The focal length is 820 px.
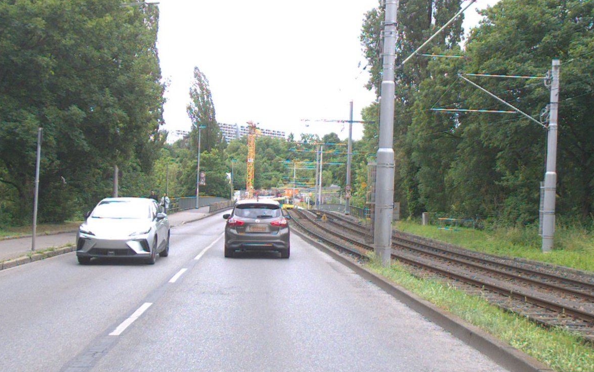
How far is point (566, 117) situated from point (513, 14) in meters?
6.31

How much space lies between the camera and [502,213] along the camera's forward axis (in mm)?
47821

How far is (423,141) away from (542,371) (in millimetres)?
49960

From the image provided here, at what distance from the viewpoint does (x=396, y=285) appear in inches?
543

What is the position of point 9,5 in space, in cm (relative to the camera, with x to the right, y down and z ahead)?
(-954, -569, 2702)

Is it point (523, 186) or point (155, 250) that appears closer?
point (155, 250)

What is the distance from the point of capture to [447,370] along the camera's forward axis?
755 centimetres

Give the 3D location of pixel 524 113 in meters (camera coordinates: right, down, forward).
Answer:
(9.87, -3.00, 35.91)

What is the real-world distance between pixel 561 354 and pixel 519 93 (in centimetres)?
3007

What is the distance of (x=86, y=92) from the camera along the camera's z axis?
3134 cm

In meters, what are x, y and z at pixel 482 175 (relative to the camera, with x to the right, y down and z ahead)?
(12.29, -0.67, 54.60)

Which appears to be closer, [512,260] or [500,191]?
[512,260]

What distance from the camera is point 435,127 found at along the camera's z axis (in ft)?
176

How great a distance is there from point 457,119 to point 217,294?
4103cm

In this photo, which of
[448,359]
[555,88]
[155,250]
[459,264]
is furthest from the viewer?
[555,88]

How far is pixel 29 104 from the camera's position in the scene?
95.7 feet

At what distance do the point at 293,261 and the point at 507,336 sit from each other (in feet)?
38.0

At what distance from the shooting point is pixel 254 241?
68.5 ft

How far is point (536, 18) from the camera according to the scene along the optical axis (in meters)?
37.2

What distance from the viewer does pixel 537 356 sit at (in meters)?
7.52

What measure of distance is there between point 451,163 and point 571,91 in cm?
1619

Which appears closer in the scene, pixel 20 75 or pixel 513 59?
pixel 20 75

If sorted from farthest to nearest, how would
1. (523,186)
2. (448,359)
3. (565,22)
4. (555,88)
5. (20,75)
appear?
(523,186)
(565,22)
(555,88)
(20,75)
(448,359)
